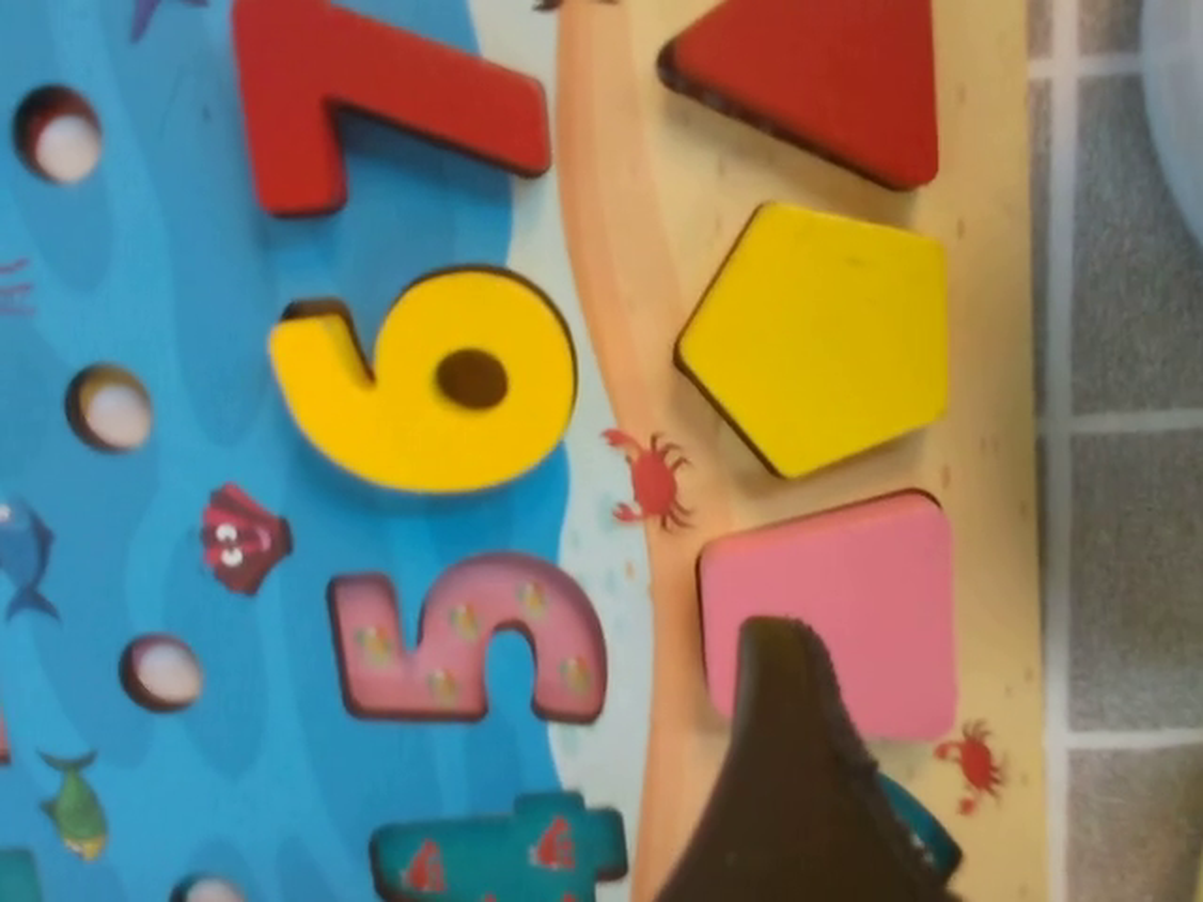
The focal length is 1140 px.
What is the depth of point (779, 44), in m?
0.140
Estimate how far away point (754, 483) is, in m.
0.158
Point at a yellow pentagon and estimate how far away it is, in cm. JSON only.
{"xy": [820, 337], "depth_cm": 14.7}
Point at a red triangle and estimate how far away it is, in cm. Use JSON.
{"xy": [820, 77], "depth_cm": 14.1}
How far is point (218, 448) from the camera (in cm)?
15.9
